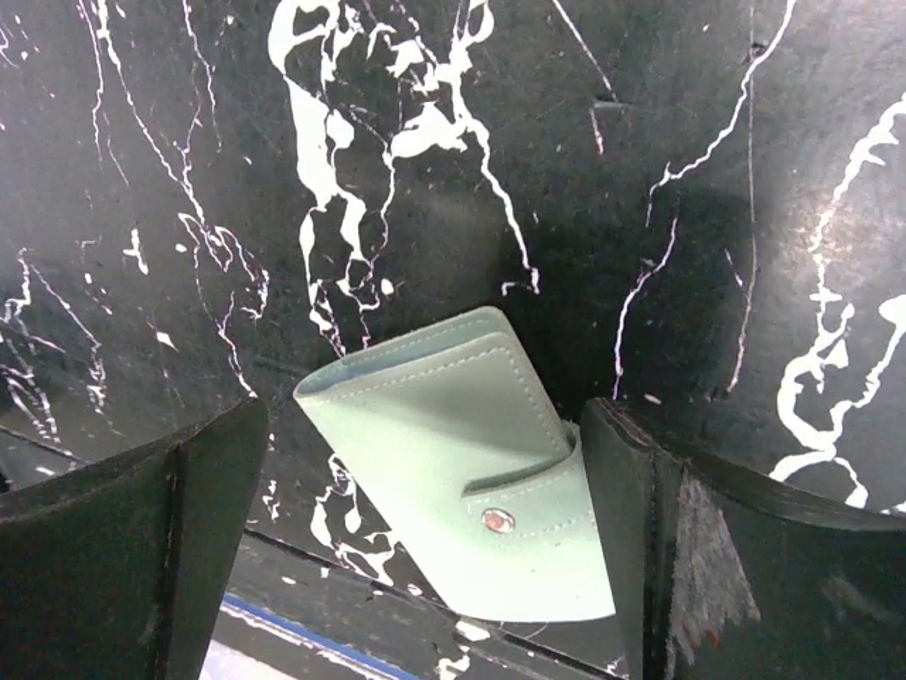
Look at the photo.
How far must I translate sideways so my jaws align with the snap stud, in cm? Return JSON. Count left as positive.
=> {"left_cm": -2.1}
What side-to-side motion aligns the claw with the card holder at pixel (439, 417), in cm? Return JSON. Use signs: + is left.
=> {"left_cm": -0.4}
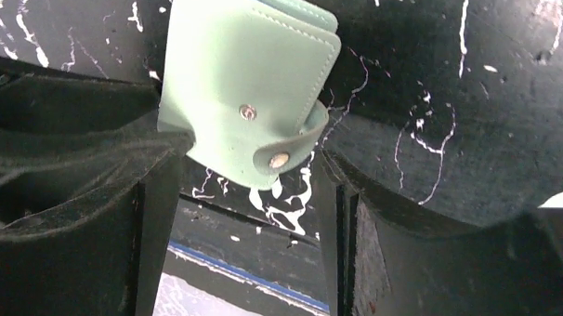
How far must I translate sideways so my jaws align with the card holder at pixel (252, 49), in cm? Return JSON. Count left as positive.
=> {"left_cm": -0.3}
